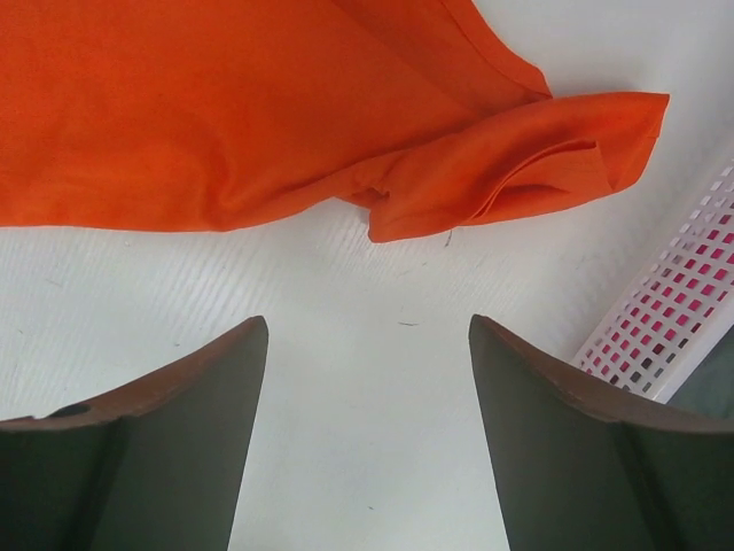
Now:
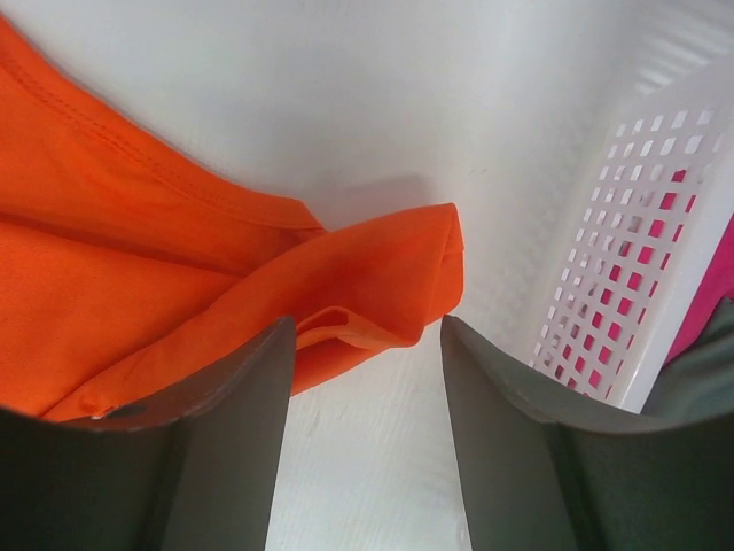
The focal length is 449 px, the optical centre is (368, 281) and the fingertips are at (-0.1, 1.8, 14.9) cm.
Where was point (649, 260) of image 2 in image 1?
out of view
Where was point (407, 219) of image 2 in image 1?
[629, 100]
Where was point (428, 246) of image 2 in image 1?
[638, 125]
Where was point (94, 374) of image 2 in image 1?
[367, 157]
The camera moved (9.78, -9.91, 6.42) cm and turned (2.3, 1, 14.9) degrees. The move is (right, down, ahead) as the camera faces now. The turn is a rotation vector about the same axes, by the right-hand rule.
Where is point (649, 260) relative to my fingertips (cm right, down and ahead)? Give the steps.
Same point in image 1: out of view, so can't triangulate
Estimated depth ~ 16.1 cm
Right of the camera = (x - centre x) * depth / focal length = (649 - 368) * 16.1 / 449 = 10.1 cm
Down from the camera = (y - centre y) * depth / focal length = (260 - 281) * 16.1 / 449 = -0.8 cm
From the fingertips = (right, down, depth) - fingertips = (10.1, -0.8, 16.1) - (-0.1, 1.8, 14.9) = (10.2, -2.6, 1.2) cm
Between the fingers? no
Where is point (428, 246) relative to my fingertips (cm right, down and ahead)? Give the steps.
Same point in image 1: (638, 125)
Lens distortion: small
With the camera's turn undone = (638, 125) rotated by (-2.3, -1, -14.9) degrees = (578, 85)
Shift in y = 85 - 246 = -161 px
Pixels from centre = 85 - 281 = -196 px
Depth = (focal length * move down - pixels from centre * move ahead) / shift = (449 * (-9.91) - (-196) * 6.42) / (-161) = (-4449.59 - (-1258.32)) / (-161) = -3191.27 / (-161) = 19.8 cm
Right of the camera = (x - centre x) * depth / focal length = (428 - 368) * 19.8 / 449 = 2.6 cm
Down from the camera = (y - centre y) * depth / focal length = (246 - 281) * 19.8 / 449 = -1.5 cm
From the fingertips = (right, down, depth) - fingertips = (2.6, -1.5, 19.8) - (-0.1, 1.8, 14.9) = (2.7, -3.3, 4.9) cm
Between the fingers? no
